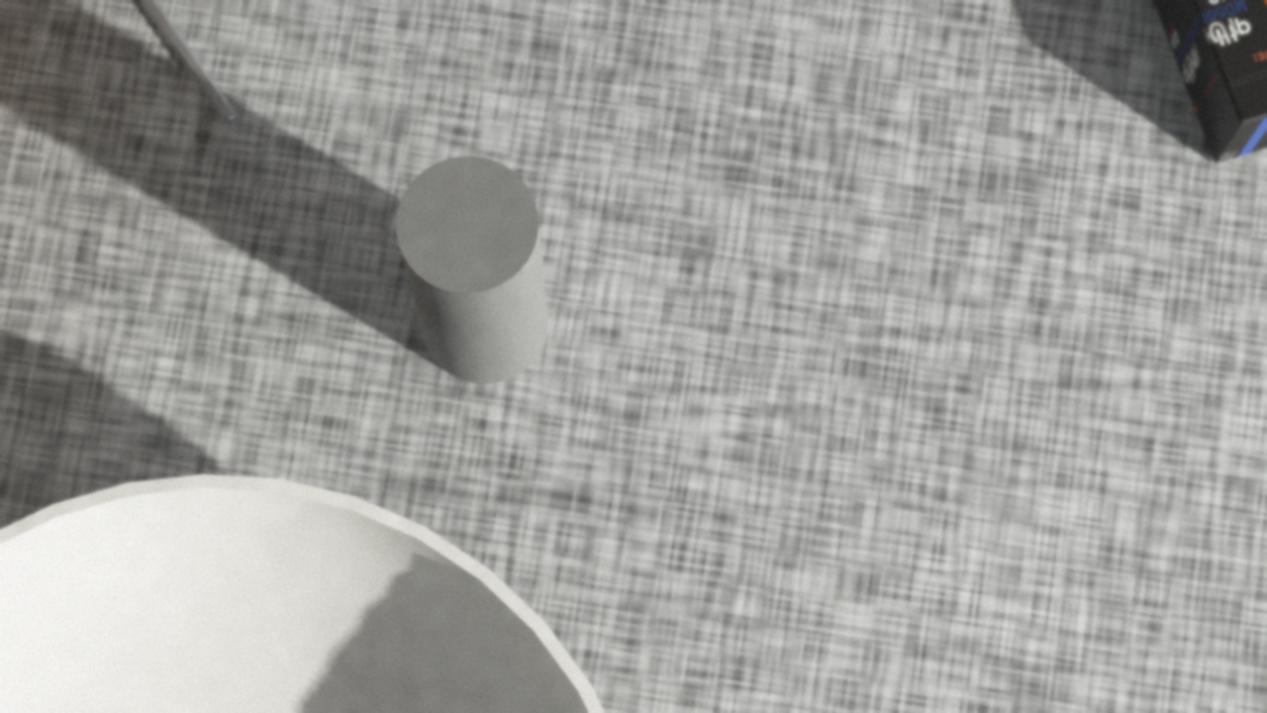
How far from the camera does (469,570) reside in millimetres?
643

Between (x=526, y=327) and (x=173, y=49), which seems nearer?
(x=526, y=327)

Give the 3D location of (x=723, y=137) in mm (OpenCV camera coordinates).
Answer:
(22, -54, 724)

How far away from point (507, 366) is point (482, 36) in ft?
0.291

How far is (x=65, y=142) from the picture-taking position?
72.3cm

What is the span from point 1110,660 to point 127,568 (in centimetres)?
23.1

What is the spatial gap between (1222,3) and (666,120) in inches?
5.39

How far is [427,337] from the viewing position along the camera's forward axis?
691mm

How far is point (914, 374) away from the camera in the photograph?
71.0 centimetres

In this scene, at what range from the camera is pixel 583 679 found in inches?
25.12

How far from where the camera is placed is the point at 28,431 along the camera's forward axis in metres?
0.706

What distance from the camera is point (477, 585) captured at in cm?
64.8

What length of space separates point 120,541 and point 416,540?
2.75 inches

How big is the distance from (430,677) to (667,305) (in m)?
0.109

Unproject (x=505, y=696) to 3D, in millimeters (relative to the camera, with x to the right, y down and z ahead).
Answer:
(-29, 77, 665)

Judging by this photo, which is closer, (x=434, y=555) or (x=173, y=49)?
(x=434, y=555)

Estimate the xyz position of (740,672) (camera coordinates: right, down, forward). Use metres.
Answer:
(0.025, 0.075, 0.693)

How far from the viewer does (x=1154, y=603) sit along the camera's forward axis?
27.46 inches

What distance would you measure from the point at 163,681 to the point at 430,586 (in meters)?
0.071

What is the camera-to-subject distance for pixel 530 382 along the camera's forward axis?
27.92 inches

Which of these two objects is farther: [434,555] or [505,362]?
[505,362]
